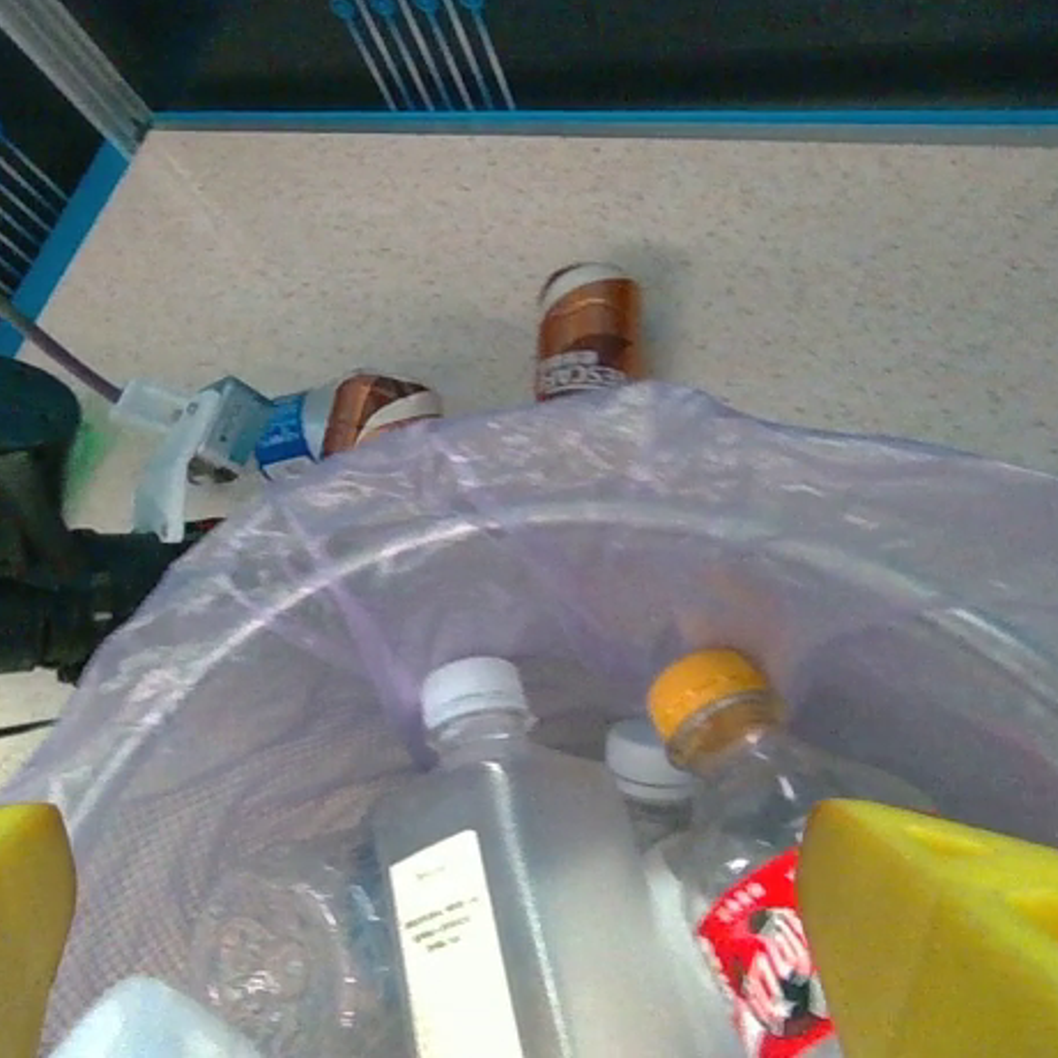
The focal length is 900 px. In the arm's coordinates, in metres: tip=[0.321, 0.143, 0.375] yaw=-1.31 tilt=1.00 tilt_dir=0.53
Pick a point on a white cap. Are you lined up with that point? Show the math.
White cap: pixel (477, 693)
Where the gripper would land if lowered straight down: (678, 929)
Error right in the image ≈ -0.043 m
Error up in the image ≈ 0.060 m
Image right, in the arm's axes = (cos(yaw), sin(yaw)) = (cos(-1.31), sin(-1.31)) = (0.258, -0.966)
Image up, in the arm's axes = (-sin(yaw), cos(yaw)) = (0.966, 0.258)
Move = error right × image right + error up × image up = -0.043 × (0.258, -0.966) + 0.060 × (0.966, 0.258) = (0.047, 0.057) m
Target = tip + move = (0.321, 0.143) + (0.047, 0.057) = (0.368, 0.200) m
Distance to move = √(0.047² + 0.057²) = 0.074 m
Lined up (within 0.02 m)? 0.074 ≥ 0.02, so no
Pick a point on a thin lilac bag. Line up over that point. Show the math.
Thin lilac bag: pixel (647, 495)
Where the gripper would land if lowered straight down: (678, 929)
Error right in the image ≈ 0.017 m (measured parallel to the ground, though from here the point appears left of the landing spot)
Error up in the image ≈ 0.077 m
Image right, in the arm's axes = (cos(yaw), sin(yaw)) = (cos(-1.31), sin(-1.31)) = (0.258, -0.966)
Image up, in the arm's axes = (-sin(yaw), cos(yaw)) = (0.966, 0.258)
Move = error right × image right + error up × image up = 0.017 × (0.258, -0.966) + 0.077 × (0.966, 0.258) = (0.079, 0.003) m
Target = tip + move = (0.321, 0.143) + (0.079, 0.003) = (0.400, 0.146) m
Distance to move = √(0.079² + 0.003²) = 0.079 m
Lined up already (within 0.02 m)? 0.079 ≥ 0.02, so no
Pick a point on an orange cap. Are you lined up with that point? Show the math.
Orange cap: pixel (709, 693)
Where the gripper would land if lowered straight down: (678, 929)
Error right in the image ≈ 0.017 m
Error up in the image ≈ 0.053 m
Image right, in the arm's axes = (cos(yaw), sin(yaw)) = (cos(-1.31), sin(-1.31)) = (0.258, -0.966)
Image up, in the arm's axes = (-sin(yaw), cos(yaw)) = (0.966, 0.258)
Move = error right × image right + error up × image up = 0.017 × (0.258, -0.966) + 0.053 × (0.966, 0.258) = (0.056, -0.003) m
Target = tip + move = (0.321, 0.143) + (0.056, -0.003) = (0.377, 0.140) m
Distance to move = √(0.056² + (-0.003)²) = 0.056 m
Lined up (within 0.02 m)? 0.056 ≥ 0.02, so no
